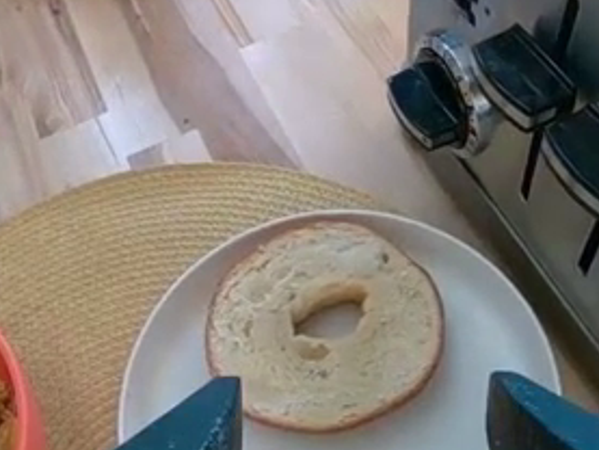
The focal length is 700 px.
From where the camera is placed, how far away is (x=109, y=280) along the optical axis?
36.5 centimetres

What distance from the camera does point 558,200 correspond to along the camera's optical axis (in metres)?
0.266

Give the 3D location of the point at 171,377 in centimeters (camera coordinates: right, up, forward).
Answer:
(-5.9, -7.1, 32.2)

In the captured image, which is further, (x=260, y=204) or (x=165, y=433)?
(x=260, y=204)

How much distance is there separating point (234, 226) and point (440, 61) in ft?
0.448

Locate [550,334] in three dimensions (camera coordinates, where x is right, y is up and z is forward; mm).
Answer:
(114, -50, 315)

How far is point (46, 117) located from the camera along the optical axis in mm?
443

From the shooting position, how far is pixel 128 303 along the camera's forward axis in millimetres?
355

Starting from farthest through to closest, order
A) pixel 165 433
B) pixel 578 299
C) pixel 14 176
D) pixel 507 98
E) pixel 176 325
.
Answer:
pixel 14 176 > pixel 176 325 > pixel 578 299 > pixel 507 98 > pixel 165 433

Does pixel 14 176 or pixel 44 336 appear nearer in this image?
pixel 44 336

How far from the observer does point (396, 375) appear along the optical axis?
0.967 ft

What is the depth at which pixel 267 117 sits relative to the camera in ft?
1.383

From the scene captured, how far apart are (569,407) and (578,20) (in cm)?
15.4

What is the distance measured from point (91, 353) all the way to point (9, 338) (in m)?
0.046

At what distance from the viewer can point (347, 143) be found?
40.2 centimetres

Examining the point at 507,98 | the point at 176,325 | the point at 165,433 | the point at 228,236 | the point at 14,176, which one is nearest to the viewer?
the point at 165,433

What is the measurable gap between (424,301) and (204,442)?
0.243m

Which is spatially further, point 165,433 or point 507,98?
point 507,98

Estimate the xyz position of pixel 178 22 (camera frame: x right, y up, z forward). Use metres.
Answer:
(-0.081, 0.134, 0.480)

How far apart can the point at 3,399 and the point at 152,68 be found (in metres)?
0.242

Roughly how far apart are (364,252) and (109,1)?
0.957ft

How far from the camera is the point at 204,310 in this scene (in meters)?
0.334

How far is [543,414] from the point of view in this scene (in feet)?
0.282
